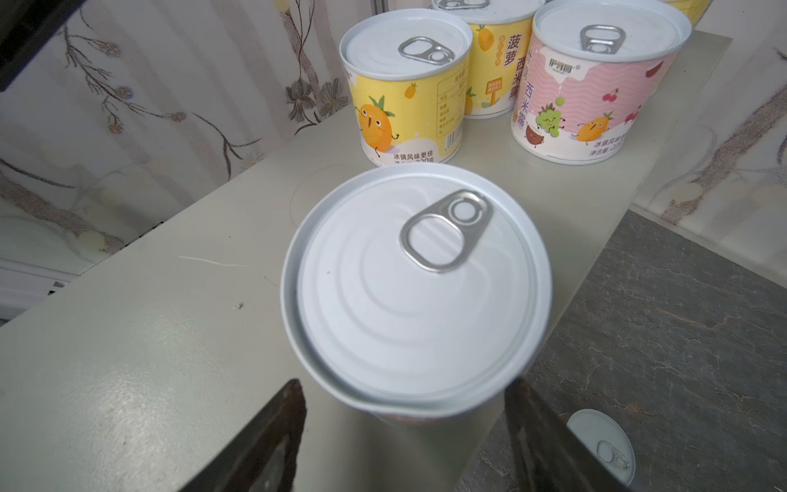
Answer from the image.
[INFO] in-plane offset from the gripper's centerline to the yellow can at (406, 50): Right 0.3 cm, up 10.5 cm.
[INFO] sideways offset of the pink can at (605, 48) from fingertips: Right 10.5 cm.
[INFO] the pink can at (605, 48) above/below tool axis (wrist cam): Up 10.4 cm.
